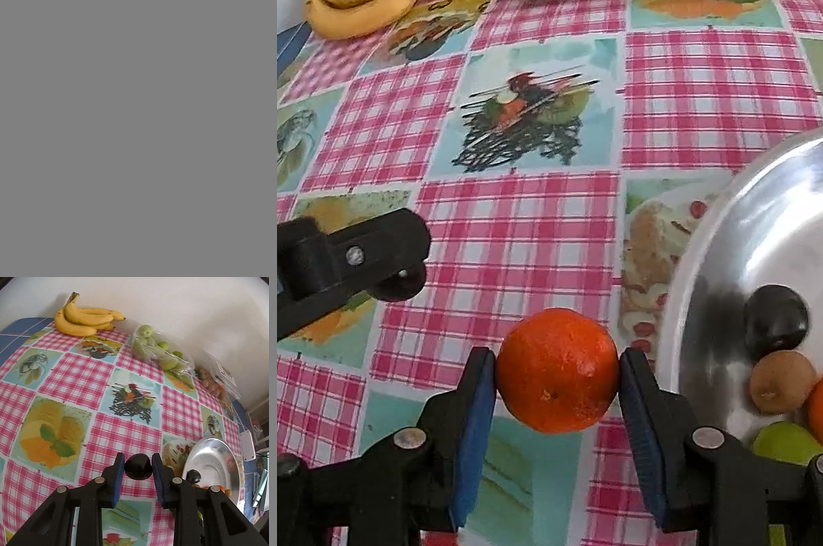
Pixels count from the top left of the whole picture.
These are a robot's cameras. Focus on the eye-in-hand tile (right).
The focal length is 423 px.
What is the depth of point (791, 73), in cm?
21.9
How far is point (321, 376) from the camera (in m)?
0.210
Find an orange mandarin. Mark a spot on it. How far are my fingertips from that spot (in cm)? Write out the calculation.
Where the fingertips would meet: at (556, 367), depth ≈ 12.9 cm
Orange mandarin: at (558, 369), depth ≈ 11.3 cm
Forward = object depth − fingertip depth = 11.3 − 12.9 = -1.6 cm
Right of the fingertips ≈ 0.1 cm
Down from the fingertips ≈ -0.4 cm
Straight-line distance = √(forward² + right² + down²) = √((-1.6)² + 0.1² + (-0.4)²) = 1.7 cm
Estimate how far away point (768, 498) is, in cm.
6.2
